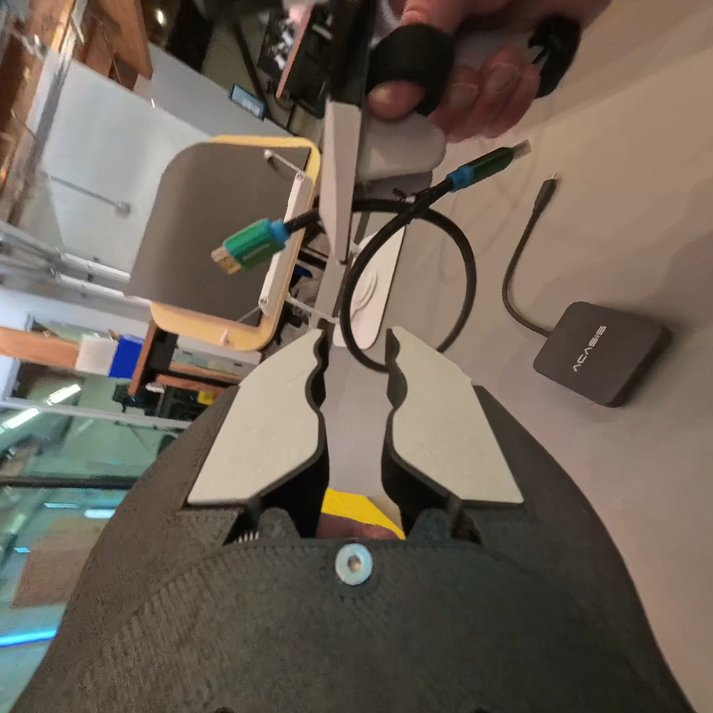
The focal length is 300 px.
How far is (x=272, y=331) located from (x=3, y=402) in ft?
14.014

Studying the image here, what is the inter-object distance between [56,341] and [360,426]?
2.778 m

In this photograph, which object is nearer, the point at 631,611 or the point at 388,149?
the point at 631,611

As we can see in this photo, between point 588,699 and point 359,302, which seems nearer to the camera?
point 588,699

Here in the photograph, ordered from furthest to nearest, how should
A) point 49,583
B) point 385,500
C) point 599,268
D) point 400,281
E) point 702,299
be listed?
point 49,583, point 400,281, point 385,500, point 599,268, point 702,299

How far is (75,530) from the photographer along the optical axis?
2.868 meters

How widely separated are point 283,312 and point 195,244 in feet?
4.563

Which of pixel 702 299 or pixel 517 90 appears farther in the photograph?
pixel 702 299

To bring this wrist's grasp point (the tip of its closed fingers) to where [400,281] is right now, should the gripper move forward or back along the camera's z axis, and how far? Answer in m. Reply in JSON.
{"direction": "forward", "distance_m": 0.321}

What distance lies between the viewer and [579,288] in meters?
0.237

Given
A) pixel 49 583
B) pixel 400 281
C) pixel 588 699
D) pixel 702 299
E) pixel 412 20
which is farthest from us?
pixel 49 583

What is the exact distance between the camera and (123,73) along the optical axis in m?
4.679

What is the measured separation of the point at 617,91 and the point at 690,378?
0.819 feet

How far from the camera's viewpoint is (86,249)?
11.888ft

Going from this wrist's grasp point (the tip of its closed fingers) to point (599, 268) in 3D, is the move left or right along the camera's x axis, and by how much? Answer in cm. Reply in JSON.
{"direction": "right", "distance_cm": 18.6}

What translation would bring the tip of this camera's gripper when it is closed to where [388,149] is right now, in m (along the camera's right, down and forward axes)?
(0.015, -0.088, 0.000)

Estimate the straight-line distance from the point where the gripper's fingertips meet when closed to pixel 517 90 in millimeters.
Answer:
150

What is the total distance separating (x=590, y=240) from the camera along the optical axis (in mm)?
240

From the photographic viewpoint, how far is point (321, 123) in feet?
14.698

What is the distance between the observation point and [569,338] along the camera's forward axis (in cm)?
22.2

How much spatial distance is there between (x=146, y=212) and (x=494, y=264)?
191.95 inches

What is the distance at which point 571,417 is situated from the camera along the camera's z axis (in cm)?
22.0

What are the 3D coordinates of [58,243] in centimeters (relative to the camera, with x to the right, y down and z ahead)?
(-349.3, -132.3, 351.0)

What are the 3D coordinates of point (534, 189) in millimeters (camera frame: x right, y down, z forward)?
(177, -166, 296)

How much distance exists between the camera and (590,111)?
267mm

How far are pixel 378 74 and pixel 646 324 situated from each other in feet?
0.681

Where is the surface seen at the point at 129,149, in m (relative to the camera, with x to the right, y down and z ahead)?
(-2.808, -2.556, 3.699)
